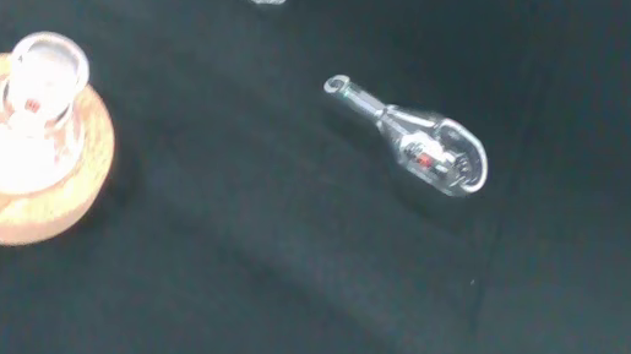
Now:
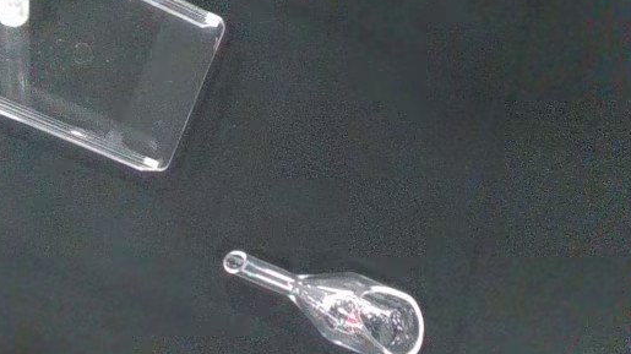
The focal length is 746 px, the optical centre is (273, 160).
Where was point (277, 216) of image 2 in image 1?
[369, 62]
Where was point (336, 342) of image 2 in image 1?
[410, 169]
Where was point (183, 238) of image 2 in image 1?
[292, 62]
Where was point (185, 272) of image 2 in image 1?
[292, 89]
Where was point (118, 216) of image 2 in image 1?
[241, 34]
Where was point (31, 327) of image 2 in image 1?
[167, 102]
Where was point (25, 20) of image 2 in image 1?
out of view
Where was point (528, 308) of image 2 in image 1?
[571, 179]
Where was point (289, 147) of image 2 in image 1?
[382, 12]
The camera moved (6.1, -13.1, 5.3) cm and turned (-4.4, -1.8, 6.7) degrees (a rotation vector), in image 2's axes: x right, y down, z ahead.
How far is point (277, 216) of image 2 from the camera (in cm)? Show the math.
Match in image 1: (369, 62)
Lens distortion: small
Corrected for the turn = (369, 62) rotated by (4.4, 1.8, -6.7) degrees = (379, -10)
Parallax in y = -10 − 216 = -226 px
Pixels from centre = -10 − 160 = -170 px
Depth = (focal length × move down − pixels from centre × move ahead) ÷ parallax = (746 × (-13.1) − (-170) × 5.3) ÷ (-226) = (-9772.6 − (-901)) ÷ (-226) = -8871.6 ÷ (-226) = 39.3 cm
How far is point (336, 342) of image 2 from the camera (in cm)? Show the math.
Match in image 1: (410, 169)
Lens distortion: small
Corrected for the turn = (410, 169) rotated by (4.4, 1.8, -6.7) degrees = (432, 94)
Parallax in y = 94 − 342 = -248 px
Pixels from centre = 94 − 160 = -66 px
Depth = (focal length × move down − pixels from centre × move ahead) ÷ parallax = (746 × (-13.1) − (-66) × 5.3) ÷ (-248) = (-9772.6 − (-349.8)) ÷ (-248) = -9422.8 ÷ (-248) = 38.0 cm
